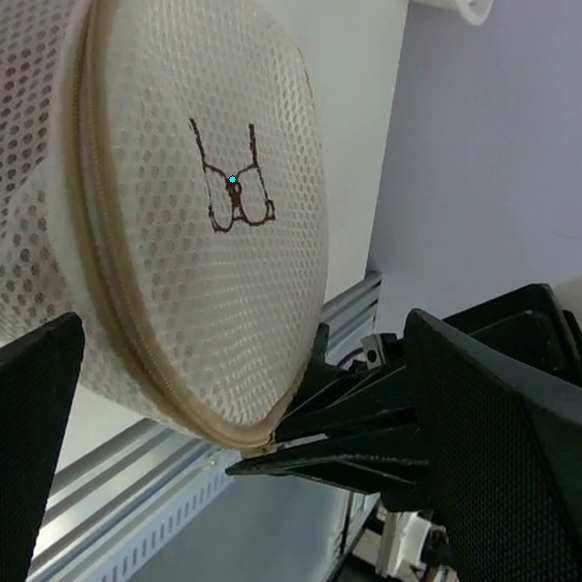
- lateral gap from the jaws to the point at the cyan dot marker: 2 mm left
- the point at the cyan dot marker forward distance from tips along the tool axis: 61 mm
